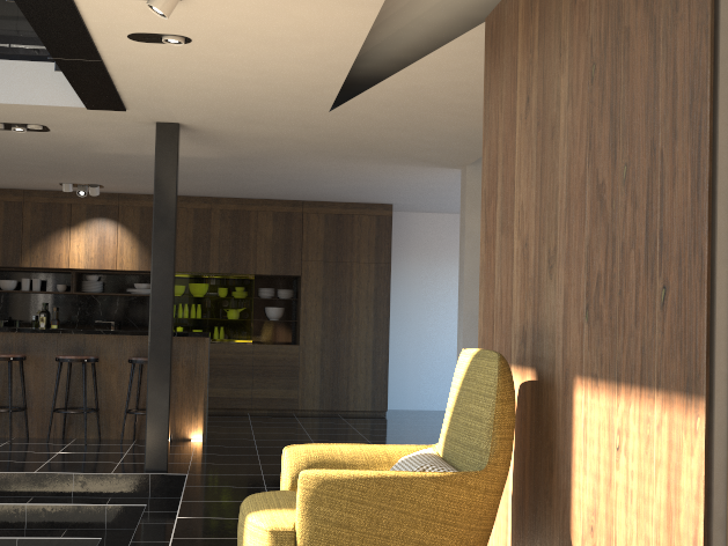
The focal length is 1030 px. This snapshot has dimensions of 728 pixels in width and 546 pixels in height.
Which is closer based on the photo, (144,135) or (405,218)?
(144,135)

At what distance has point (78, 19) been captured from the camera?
5.15 metres

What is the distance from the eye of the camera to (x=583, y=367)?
351 centimetres

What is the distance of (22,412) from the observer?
9.63 m

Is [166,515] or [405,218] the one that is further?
[405,218]

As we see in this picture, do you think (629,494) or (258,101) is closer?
(629,494)

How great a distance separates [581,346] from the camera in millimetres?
3534

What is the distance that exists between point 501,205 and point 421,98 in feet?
8.02

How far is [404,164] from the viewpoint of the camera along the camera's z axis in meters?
9.82

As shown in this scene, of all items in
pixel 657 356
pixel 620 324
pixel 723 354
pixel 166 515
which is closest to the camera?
pixel 723 354

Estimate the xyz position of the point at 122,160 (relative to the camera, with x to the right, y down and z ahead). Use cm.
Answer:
(-236, -110, 995)

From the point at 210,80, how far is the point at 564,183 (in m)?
3.34

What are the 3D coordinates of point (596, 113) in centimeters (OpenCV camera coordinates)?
(78, -53, 347)

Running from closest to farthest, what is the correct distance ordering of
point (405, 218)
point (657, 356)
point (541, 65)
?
point (657, 356) → point (541, 65) → point (405, 218)

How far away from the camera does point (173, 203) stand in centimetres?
792

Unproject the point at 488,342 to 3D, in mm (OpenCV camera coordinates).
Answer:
(578, 324, 4766)

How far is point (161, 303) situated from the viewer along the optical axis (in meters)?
7.87

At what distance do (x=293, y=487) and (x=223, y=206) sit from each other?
8949 mm

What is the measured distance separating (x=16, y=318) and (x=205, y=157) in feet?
16.1

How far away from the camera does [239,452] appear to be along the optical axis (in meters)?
9.01

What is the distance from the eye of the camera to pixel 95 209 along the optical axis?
1262cm

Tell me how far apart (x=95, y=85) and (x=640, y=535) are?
192 inches

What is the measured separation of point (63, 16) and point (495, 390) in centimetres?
297
